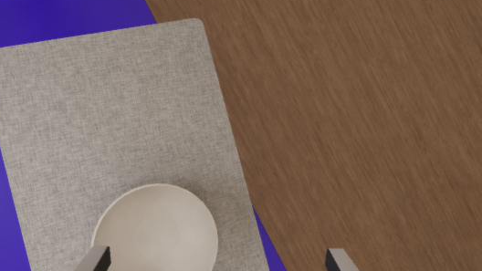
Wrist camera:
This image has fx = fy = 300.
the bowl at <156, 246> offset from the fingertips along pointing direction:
261 millimetres.
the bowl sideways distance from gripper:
Left by 97 millimetres.
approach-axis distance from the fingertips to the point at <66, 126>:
302 millimetres.
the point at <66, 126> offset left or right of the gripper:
Left by 226 millimetres.
